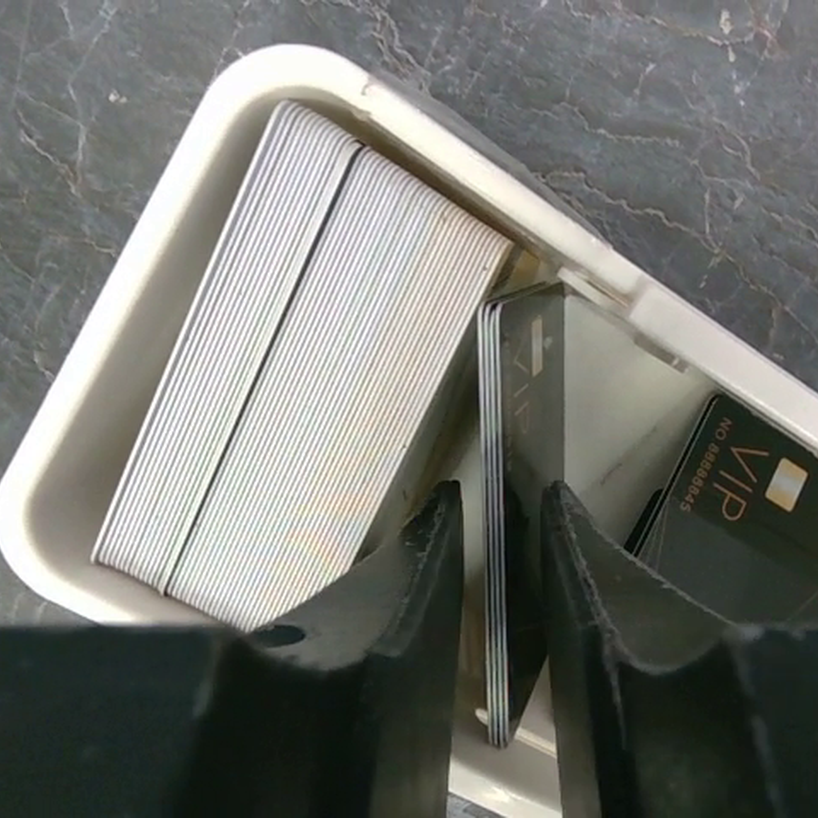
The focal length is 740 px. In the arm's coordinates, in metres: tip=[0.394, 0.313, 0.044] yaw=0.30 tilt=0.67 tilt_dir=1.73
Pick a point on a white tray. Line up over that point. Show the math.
White tray: pixel (53, 493)
Where the gripper would land: (501, 494)
Offset right in the image: about -0.075 m
Offset up in the image: about 0.010 m
Image right, in the arm's axes = (cos(yaw), sin(yaw)) = (cos(0.30), sin(0.30)) = (0.955, 0.296)
Image up, in the arm's axes = (-sin(yaw), cos(yaw)) = (-0.296, 0.955)
Move = offset right * image right + offset up * image up = -0.075 * (0.955, 0.296) + 0.010 * (-0.296, 0.955) = (-0.075, -0.013) m
Target = tip + move = (0.394, 0.313) + (-0.075, -0.013) = (0.319, 0.300) m
Distance to move = sqrt((-0.075)^2 + (-0.013)^2) = 0.076 m
Lined up already (within 0.02 m)? 0.076 >= 0.02, so no
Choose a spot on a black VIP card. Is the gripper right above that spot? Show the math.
Black VIP card: pixel (755, 535)
Where the gripper would land: (501, 494)
Offset right in the image: about 0.063 m
Offset up in the image: about -0.019 m
Image right, in the arm's axes = (cos(yaw), sin(yaw)) = (cos(0.30), sin(0.30)) = (0.955, 0.296)
Image up, in the arm's axes = (-sin(yaw), cos(yaw)) = (-0.296, 0.955)
Move = offset right * image right + offset up * image up = 0.063 * (0.955, 0.296) + (-0.019) * (-0.296, 0.955) = (0.066, 0.001) m
Target = tip + move = (0.394, 0.313) + (0.066, 0.001) = (0.460, 0.314) m
Distance to move = sqrt(0.066^2 + 0.001^2) = 0.066 m
Lined up (within 0.02 m)? 0.066 >= 0.02, so no
